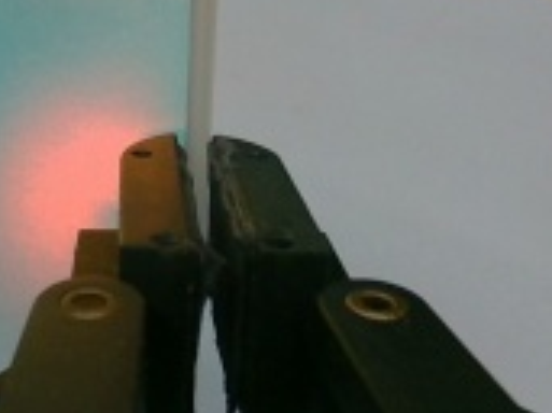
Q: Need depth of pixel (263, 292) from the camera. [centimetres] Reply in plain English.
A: The distance from the camera to pixel (263, 292) is 7.6 cm.
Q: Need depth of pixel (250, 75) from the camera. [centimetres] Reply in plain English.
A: The distance from the camera to pixel (250, 75) is 32.6 cm.
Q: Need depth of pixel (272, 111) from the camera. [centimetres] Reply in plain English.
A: The distance from the camera to pixel (272, 111) is 31.0 cm.
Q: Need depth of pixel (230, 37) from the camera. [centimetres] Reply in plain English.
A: The distance from the camera to pixel (230, 37) is 34.4 cm.
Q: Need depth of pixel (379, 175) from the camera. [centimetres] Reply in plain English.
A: The distance from the camera to pixel (379, 175) is 28.9 cm.
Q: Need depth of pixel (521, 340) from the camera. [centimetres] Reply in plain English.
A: The distance from the camera to pixel (521, 340) is 24.5 cm.
